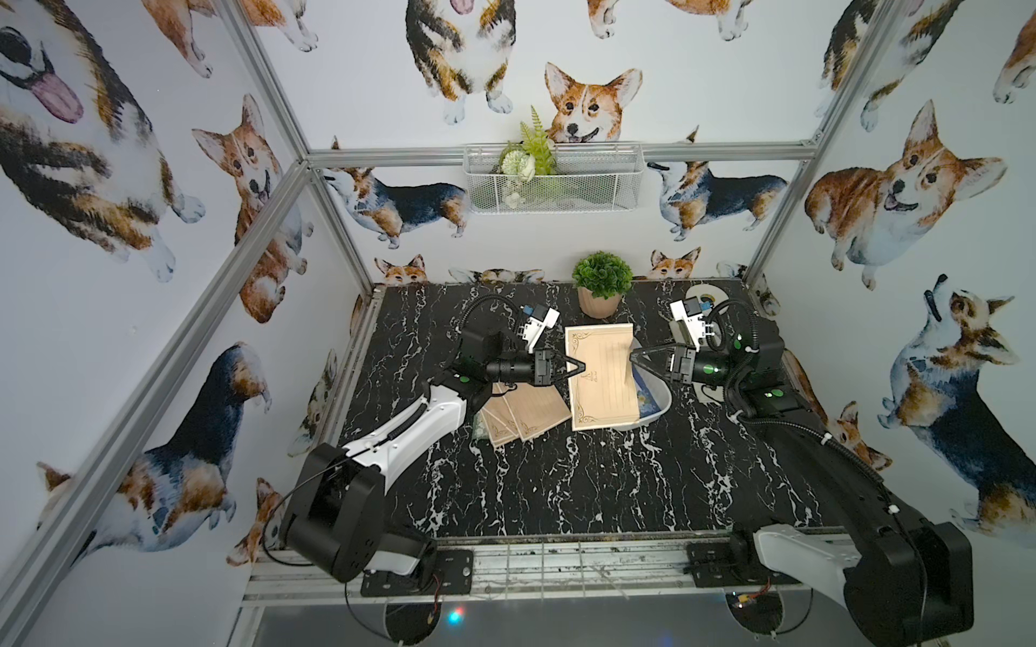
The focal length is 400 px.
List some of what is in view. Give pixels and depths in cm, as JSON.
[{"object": "artificial fern and flower", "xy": [519, 164], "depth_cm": 83.7}]
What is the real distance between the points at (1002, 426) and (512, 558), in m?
0.818
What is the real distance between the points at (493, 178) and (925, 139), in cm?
79.7
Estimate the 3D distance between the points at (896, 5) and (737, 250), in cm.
59.7
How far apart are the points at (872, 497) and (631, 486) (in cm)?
47.4
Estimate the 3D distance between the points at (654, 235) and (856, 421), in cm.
64.8
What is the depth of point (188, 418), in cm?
61.2
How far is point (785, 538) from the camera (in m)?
0.604
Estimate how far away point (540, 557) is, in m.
0.775
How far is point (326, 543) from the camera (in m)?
0.430
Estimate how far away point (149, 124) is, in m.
0.571
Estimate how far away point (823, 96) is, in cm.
87.5
